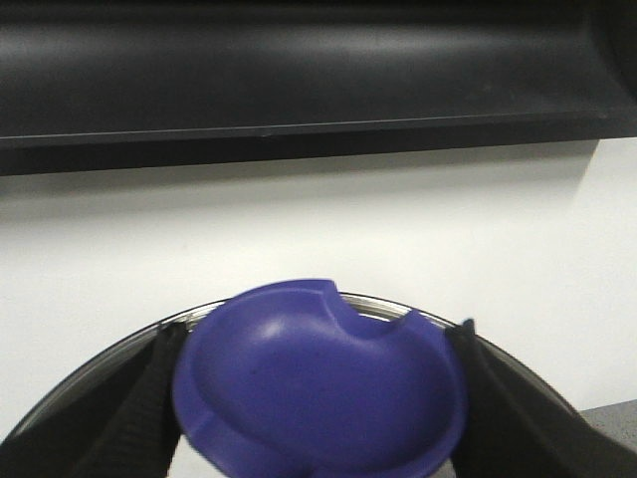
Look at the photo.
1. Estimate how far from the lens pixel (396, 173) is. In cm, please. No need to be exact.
41
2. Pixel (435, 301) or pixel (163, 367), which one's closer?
pixel (163, 367)
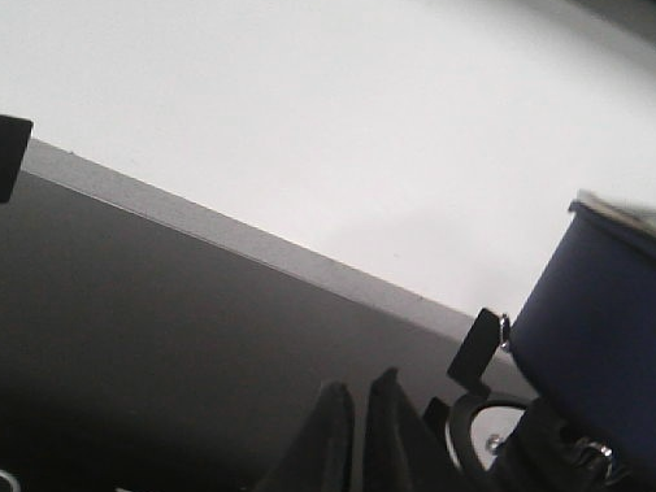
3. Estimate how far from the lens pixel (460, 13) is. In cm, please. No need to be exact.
51
